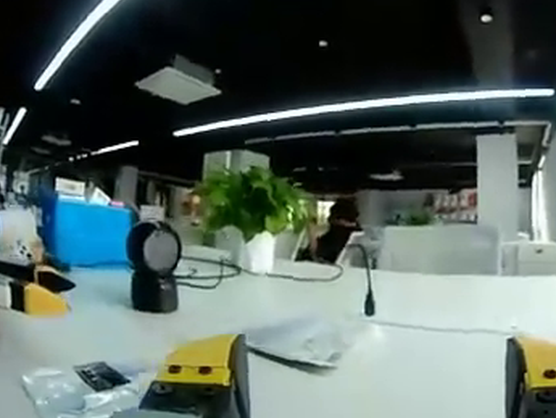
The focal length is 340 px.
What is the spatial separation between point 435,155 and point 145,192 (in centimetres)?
521.7

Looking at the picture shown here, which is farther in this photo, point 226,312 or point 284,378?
point 226,312

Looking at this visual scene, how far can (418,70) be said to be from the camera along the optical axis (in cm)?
331.0

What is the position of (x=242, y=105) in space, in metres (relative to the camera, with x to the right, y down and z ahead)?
(-0.576, -1.478, 4.894)

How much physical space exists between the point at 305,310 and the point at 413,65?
11.313 ft

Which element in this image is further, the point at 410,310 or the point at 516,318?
the point at 410,310

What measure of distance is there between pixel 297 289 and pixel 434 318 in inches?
13.42

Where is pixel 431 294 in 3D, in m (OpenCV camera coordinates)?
(0.323, 0.195, 0.679)

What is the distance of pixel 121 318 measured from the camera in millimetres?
439

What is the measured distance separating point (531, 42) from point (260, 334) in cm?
347.7

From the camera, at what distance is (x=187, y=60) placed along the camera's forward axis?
3839mm

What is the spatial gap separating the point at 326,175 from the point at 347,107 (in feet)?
5.830

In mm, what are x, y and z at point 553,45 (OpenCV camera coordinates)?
(2541, -1592, 2208)

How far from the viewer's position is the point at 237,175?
1009 mm

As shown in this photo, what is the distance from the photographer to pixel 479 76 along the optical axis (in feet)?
10.224

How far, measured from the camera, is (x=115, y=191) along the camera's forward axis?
6132mm

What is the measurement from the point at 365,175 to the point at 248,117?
227.7 centimetres

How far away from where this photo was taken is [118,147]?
20.625 ft

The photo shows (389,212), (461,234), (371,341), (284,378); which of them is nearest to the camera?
(284,378)

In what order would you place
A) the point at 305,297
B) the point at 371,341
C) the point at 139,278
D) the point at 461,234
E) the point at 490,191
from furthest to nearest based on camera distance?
the point at 490,191, the point at 461,234, the point at 305,297, the point at 139,278, the point at 371,341

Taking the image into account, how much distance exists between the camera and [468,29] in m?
2.441

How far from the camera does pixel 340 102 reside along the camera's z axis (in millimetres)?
4265

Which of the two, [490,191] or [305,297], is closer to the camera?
[305,297]
